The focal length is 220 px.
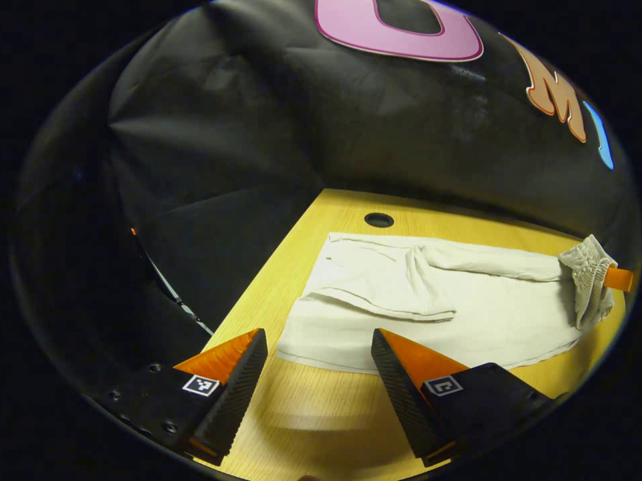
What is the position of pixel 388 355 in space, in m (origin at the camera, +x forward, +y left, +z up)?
(0.105, -0.040, -0.077)

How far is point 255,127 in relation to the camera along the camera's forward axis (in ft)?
1.18

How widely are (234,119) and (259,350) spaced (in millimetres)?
442

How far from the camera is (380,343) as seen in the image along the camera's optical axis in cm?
12.3

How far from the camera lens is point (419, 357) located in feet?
0.30

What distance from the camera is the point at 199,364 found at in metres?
0.08

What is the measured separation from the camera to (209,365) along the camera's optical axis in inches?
3.26

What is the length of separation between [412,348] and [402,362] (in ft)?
0.06

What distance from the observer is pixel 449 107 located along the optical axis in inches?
8.90

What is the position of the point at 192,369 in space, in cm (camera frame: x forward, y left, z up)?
(7.5, 6.6, -7.5)

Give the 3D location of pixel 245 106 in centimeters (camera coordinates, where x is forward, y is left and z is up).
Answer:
(32.6, 14.9, 30.2)

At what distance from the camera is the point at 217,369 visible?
3.19 inches

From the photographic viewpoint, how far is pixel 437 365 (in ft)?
0.27

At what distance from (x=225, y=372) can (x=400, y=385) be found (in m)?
0.09

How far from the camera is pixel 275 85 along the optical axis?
0.30m
